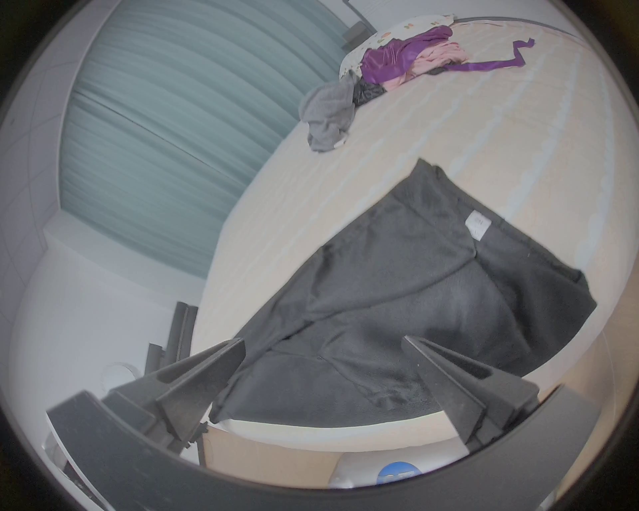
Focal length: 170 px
Depth-wise, pixel (183, 253) or pixel (365, 155): which comes first?
Pixel (365, 155)
Estimate the distance between the camera and pixel (249, 227). (Unit: inches)
25 inches
With pixel (457, 284) as zero, what's the depth of pixel (273, 151) in inches?
50 inches
How far is pixel (395, 381) from where the picture was taken in inches?
4 inches
Where along the depth axis is pixel (177, 224), counting from the camera in inches?
63 inches
how far away is pixel (249, 227) from pixel (365, 155)
(Unit: inches)
20 inches
What distance is there between pixel (395, 381) and pixel (177, 224) in inches?
90 inches
